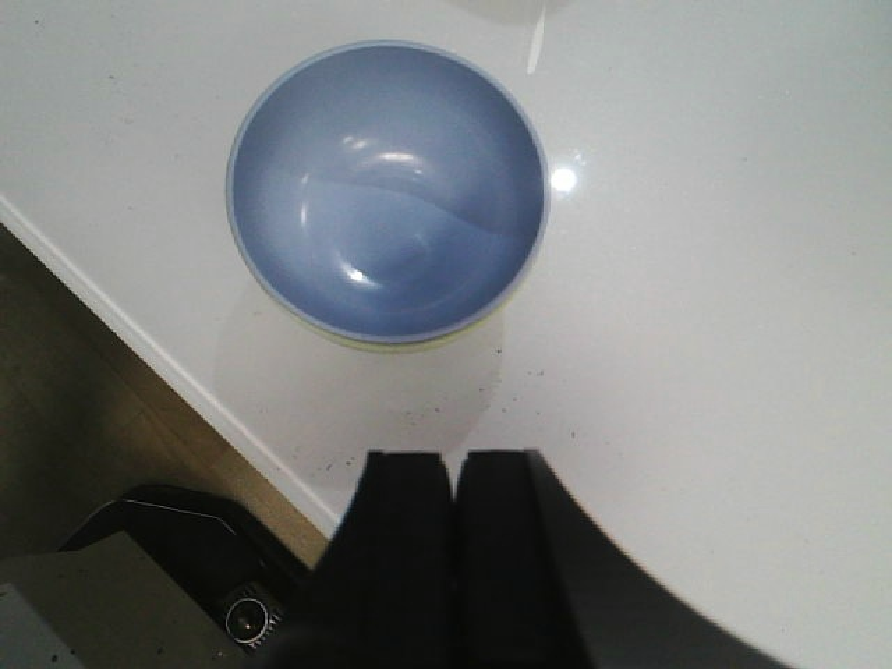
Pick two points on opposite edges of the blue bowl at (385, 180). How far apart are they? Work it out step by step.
Actual span ~ 13.3 cm
Edge pixels: (227, 193), (545, 193)
Apparent span = 545 - 227 = 318 px
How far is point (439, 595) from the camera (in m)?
0.079
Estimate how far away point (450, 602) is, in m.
0.079
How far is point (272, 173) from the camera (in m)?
0.307
